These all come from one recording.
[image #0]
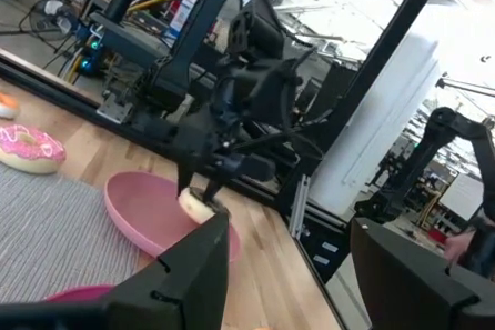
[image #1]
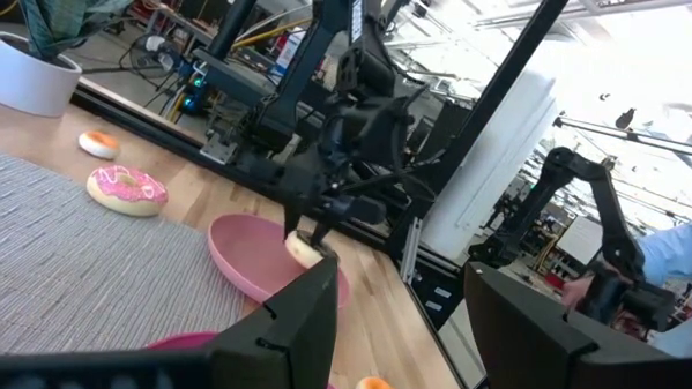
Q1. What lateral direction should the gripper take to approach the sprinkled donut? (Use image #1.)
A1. left

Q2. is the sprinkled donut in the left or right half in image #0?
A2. left

